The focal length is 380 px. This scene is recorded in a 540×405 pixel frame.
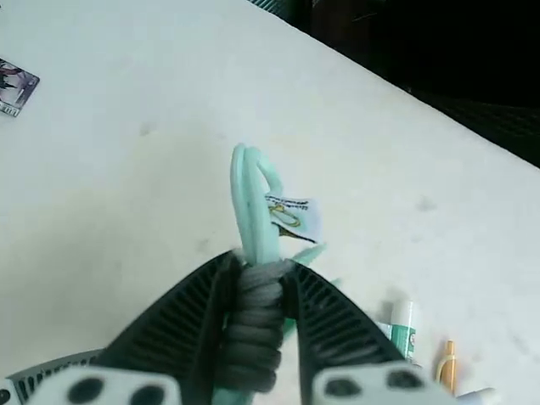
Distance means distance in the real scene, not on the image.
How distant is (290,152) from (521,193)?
21.5 centimetres

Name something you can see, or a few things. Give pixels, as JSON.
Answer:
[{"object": "pouch", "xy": [251, 195]}]

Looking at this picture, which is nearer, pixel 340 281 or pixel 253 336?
pixel 253 336

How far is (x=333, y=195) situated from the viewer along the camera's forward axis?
344 mm

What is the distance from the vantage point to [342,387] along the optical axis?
77 millimetres

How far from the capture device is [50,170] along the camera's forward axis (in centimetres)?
34.4

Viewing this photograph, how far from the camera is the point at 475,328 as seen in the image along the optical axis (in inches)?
12.22

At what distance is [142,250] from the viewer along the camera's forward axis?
1.062 ft

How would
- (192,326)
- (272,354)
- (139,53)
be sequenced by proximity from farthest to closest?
(139,53)
(272,354)
(192,326)

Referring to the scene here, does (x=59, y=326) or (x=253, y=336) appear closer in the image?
(x=253, y=336)

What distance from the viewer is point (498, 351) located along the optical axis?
305mm

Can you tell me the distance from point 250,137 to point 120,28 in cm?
18.1

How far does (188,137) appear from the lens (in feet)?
1.18

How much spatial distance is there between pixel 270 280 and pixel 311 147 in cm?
24.5

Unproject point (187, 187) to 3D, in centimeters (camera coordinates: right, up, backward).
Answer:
(-7.4, 1.4, -34.4)

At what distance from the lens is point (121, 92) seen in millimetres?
372

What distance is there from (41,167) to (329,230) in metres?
0.26

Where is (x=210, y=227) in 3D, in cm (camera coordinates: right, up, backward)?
(-5.1, -2.1, -33.2)
